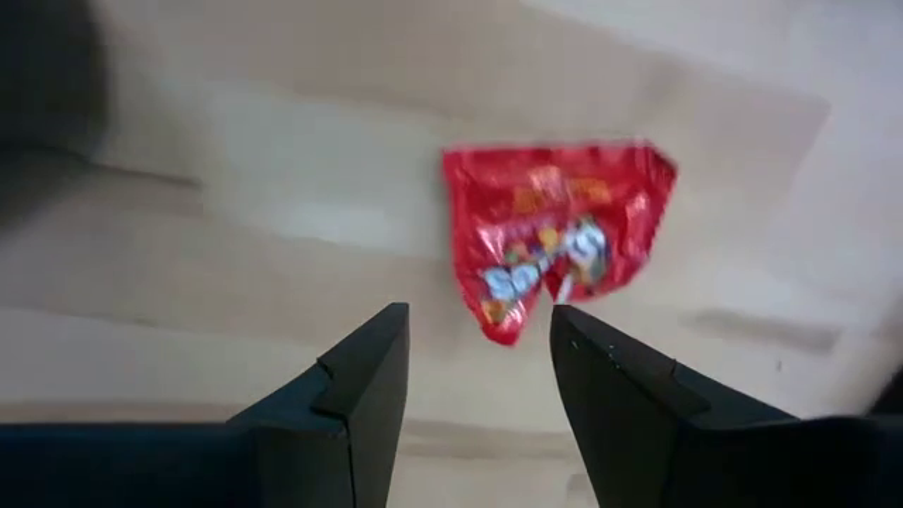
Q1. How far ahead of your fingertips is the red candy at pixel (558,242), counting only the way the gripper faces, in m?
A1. 0.050 m

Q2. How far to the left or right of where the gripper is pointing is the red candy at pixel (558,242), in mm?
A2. 26 mm right

